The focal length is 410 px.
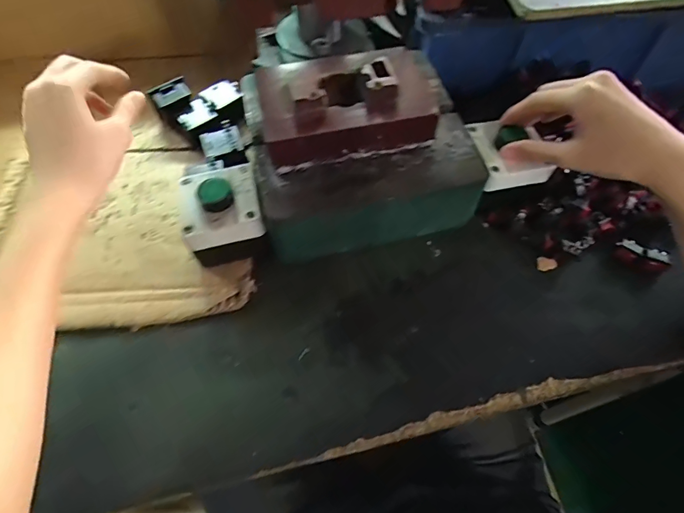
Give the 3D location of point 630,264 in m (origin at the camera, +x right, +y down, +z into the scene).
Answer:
(0.254, 0.007, 0.361)

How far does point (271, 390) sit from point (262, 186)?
0.166 meters

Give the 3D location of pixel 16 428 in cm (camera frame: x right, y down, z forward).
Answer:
(-17.7, 9.3, 22.3)

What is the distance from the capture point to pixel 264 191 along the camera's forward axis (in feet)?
1.114

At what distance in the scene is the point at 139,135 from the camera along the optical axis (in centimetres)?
45.3

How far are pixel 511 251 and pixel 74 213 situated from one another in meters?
0.351

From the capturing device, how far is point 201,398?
31.9 cm

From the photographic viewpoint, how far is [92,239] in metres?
0.382

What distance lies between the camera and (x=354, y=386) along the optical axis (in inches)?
12.68

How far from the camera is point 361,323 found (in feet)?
1.132

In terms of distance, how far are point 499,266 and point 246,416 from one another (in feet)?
0.831

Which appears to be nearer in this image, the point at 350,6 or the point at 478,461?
the point at 350,6

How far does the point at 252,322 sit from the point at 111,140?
17.4 centimetres

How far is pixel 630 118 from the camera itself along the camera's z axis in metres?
0.296

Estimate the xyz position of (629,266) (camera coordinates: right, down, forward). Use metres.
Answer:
(0.252, 0.009, 0.360)

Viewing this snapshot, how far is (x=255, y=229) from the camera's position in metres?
0.341

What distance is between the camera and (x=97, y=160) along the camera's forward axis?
28.1cm

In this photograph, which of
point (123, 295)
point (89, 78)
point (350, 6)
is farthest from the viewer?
point (123, 295)

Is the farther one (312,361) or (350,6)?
(312,361)

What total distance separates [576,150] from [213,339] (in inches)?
12.92

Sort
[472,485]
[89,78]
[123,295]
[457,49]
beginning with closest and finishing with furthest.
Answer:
[89,78]
[123,295]
[472,485]
[457,49]

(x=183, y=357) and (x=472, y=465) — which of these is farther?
(x=472, y=465)

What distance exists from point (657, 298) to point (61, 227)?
17.91 inches
